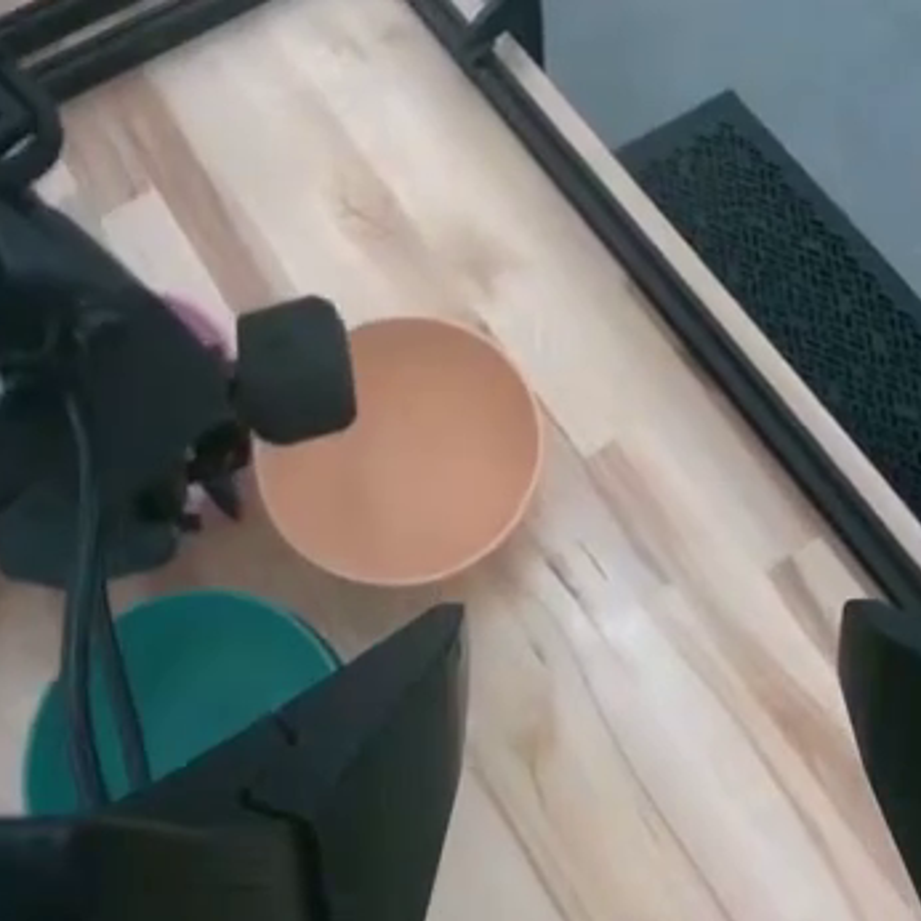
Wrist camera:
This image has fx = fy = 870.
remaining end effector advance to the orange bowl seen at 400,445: 40 centimeters
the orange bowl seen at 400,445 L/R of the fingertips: left
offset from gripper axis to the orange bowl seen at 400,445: left by 11 centimeters and down by 11 centimeters
